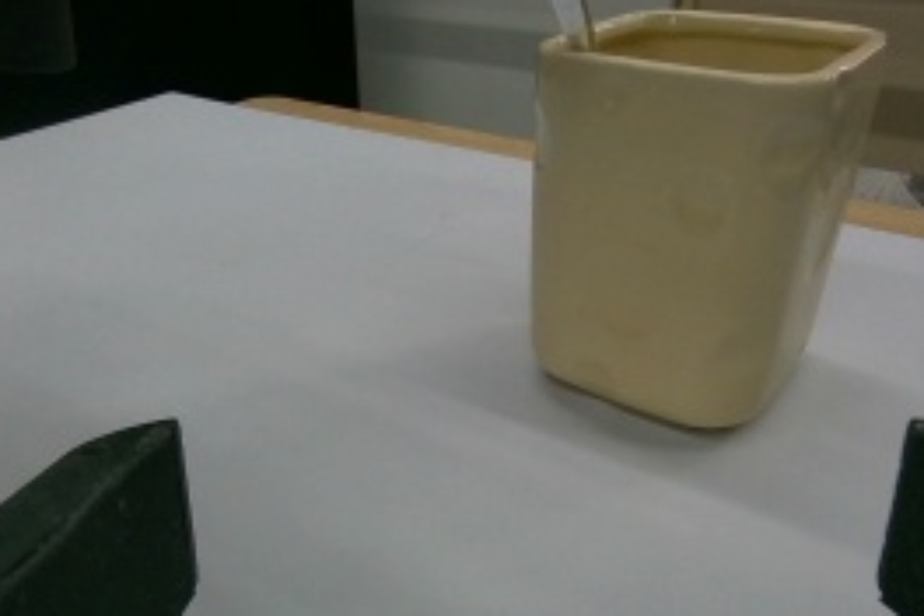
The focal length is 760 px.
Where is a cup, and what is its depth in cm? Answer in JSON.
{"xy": [694, 208], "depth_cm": 19.7}
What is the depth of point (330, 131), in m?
0.534
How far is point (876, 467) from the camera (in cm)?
22.9
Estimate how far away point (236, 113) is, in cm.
58.0
